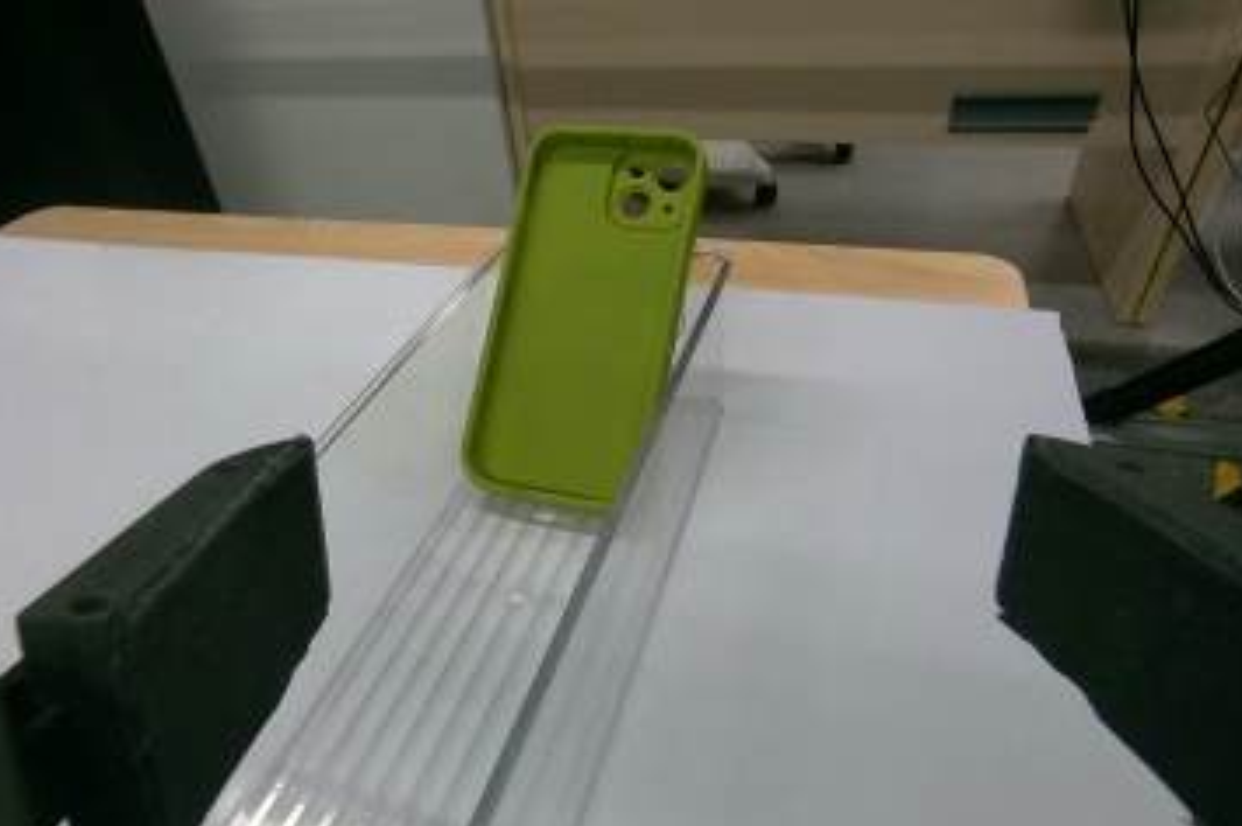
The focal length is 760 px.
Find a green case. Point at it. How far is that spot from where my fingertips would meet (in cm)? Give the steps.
Where the fingertips would meet: at (656, 463), depth ≈ 11.2 cm
Green case: at (589, 295), depth ≈ 30.8 cm
Forward = object depth − fingertip depth = 30.8 − 11.2 = 19.6 cm
Right of the fingertips ≈ -1.1 cm
Down from the fingertips ≈ -5.6 cm
Straight-line distance = √(forward² + right² + down²) = √(19.6² + (-1.1)² + (-5.6)²) = 20.4 cm
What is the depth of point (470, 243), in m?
0.536
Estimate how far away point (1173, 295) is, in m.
1.466
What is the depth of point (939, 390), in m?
0.332
